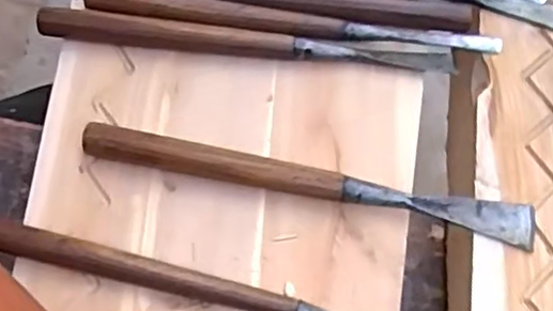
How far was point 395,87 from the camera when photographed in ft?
1.376

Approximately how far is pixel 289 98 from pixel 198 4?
3.16 inches

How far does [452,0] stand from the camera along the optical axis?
0.430 metres

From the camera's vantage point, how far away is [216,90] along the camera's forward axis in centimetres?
41.3

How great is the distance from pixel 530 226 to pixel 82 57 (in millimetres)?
278

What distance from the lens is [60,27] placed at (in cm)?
40.7

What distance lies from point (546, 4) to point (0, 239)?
1.154 feet

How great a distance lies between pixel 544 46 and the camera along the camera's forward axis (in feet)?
1.387

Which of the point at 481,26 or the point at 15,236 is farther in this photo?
the point at 481,26

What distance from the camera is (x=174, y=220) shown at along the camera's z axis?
38.1 centimetres

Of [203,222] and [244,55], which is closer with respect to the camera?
[203,222]

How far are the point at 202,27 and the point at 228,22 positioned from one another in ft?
0.052

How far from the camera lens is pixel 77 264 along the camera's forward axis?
35.8 cm

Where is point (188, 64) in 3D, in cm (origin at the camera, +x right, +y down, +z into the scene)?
(-5.4, -5.6, 41.8)

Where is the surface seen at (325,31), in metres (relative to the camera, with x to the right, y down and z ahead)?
(0.030, -0.076, 0.420)

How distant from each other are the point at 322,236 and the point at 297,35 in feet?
0.411

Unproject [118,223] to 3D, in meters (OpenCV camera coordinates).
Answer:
(-0.088, 0.038, 0.379)

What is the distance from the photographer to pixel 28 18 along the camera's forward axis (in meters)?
1.113

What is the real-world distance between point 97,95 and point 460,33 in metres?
0.225

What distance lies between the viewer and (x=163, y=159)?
37.7cm

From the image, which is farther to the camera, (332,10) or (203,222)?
(332,10)
